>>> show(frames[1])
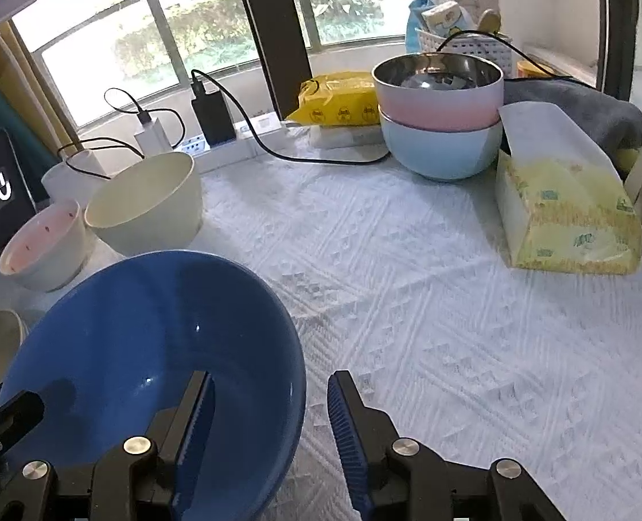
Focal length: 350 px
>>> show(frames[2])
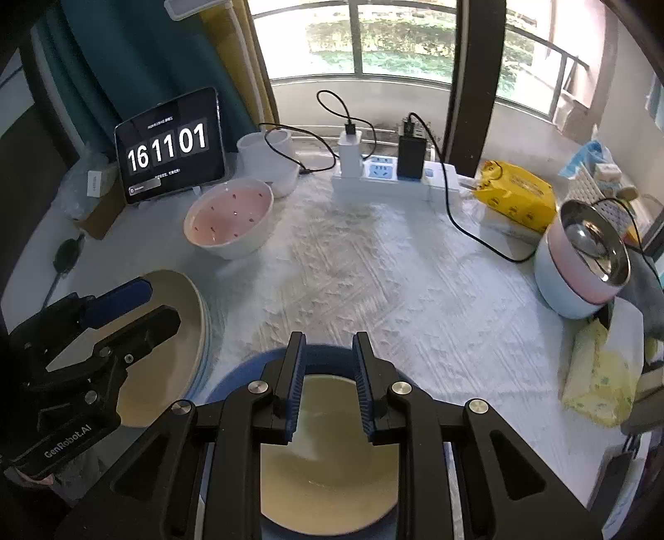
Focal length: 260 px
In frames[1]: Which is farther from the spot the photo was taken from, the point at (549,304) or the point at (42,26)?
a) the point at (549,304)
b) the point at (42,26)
b
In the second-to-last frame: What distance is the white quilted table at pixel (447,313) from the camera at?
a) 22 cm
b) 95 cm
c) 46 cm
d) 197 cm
a
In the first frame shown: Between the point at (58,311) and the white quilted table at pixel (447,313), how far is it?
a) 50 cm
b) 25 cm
b
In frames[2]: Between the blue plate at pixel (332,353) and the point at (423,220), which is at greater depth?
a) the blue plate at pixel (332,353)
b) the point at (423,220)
b
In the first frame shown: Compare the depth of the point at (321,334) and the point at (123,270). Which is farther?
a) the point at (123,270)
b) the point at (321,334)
b
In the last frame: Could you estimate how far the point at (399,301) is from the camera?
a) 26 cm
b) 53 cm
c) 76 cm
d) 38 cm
a
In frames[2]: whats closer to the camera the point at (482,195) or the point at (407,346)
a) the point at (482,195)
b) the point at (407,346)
b
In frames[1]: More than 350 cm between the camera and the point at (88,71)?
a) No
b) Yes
a
